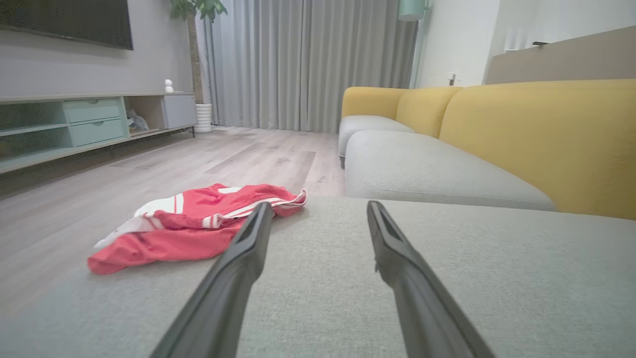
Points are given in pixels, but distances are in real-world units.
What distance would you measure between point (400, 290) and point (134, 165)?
87.94 inches

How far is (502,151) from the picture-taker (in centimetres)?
97.1

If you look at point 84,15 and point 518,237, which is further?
point 84,15

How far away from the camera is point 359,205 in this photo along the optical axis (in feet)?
1.499

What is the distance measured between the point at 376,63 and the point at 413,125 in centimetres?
174.0

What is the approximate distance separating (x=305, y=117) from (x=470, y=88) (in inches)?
101.89

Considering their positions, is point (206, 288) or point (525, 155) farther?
point (525, 155)

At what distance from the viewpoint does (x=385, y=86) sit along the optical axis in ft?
11.385

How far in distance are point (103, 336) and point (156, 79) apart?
122.51 inches

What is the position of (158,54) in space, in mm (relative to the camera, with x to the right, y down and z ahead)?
(-1724, -1457, 2550)

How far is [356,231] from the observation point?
1.170 feet

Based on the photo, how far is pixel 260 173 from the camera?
5.736ft

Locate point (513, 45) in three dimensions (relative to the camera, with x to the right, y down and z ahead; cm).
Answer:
(129.5, -95.6, 154.8)

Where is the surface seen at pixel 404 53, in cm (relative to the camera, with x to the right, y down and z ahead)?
(118.9, -187.4, 330.7)

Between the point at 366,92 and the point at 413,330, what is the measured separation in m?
2.957

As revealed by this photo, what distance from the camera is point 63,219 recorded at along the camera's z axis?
3.478 feet

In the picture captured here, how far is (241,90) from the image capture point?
3598 millimetres

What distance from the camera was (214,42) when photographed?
3392 millimetres

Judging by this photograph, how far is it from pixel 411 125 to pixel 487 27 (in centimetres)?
83.5

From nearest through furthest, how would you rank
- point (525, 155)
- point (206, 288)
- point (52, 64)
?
1. point (206, 288)
2. point (525, 155)
3. point (52, 64)

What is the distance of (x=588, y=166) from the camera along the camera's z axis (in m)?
0.620

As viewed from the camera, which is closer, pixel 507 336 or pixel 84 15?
pixel 507 336

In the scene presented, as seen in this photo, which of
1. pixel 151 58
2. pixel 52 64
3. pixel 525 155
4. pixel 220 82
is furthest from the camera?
pixel 220 82
